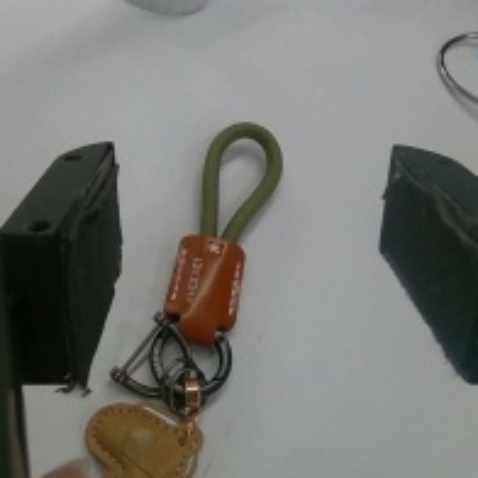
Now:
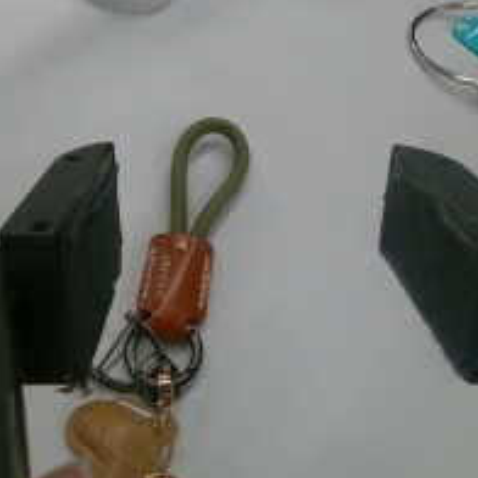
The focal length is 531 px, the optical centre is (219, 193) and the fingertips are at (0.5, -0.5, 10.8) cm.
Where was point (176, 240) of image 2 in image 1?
[208, 242]
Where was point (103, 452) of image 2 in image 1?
[125, 459]
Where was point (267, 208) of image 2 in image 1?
[296, 216]
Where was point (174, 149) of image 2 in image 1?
[206, 153]
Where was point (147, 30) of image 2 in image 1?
[181, 31]
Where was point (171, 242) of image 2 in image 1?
[203, 245]
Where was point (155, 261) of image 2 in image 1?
[185, 263]
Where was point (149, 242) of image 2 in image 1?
[179, 244]
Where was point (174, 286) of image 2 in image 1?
[204, 290]
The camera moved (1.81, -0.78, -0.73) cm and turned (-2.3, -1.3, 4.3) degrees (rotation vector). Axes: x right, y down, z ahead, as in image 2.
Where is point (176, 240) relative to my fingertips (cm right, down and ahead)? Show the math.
Match in image 1: (208, 242)
Lens distortion: small
Corrected for the turn = (208, 242) rotated by (2.3, 1.3, -4.3) degrees = (223, 221)
Shift in x = 223 − 176 = 47 px
Pixels from centre = 223 − 219 = 4 px
Depth = (focal length × move right − pixels from centre × move ahead) ÷ shift = (531 × 1.81 − 4 × (-0.73)) ÷ 47 = (961.11 − (-2.92)) ÷ 47 = 964.03 ÷ 47 = 20.5 cm
Right of the camera = (x − centre x) × depth ÷ focal length = (176 − 219) × 20.5 ÷ 531 = -1.7 cm
Down from the camera = (y − centre y) × depth ÷ focal length = (240 − 193) × 20.5 ÷ 531 = 1.8 cm
From the fingertips = (right, down, depth) − fingertips = (-1.7, 1.8, 20.5) − (0.5, -0.5, 10.8) = (-2.2, 2.3, 9.7) cm
Is that point where the fingertips would close? no
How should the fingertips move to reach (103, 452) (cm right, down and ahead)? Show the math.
Match in image 1: (125, 459)
Lens distortion: small
Corrected for the turn = (125, 459) rotated by (2.3, 1.3, -4.3) degrees = (158, 438)
Shift in x = 158 − 103 = 55 px
Pixels from centre = 158 − 219 = -61 px
Depth = (focal length × move right − pixels from centre × move ahead) ÷ shift = (531 × 1.81 − (-61) × (-0.73)) ÷ 55 = (961.11 − 44.53) ÷ 55 = 916.58 ÷ 55 = 16.7 cm
Right of the camera = (x − centre x) × depth ÷ focal length = (103 − 219) × 16.7 ÷ 531 = -3.6 cm
Down from the camera = (y − centre y) × depth ÷ focal length = (452 − 193) × 16.7 ÷ 531 = 8.1 cm
From the fingertips = (right, down, depth) − fingertips = (-3.6, 8.1, 16.7) − (0.5, -0.5, 10.8) = (-4.1, 8.6, 5.9) cm
Is that point where the fingertips would close? no
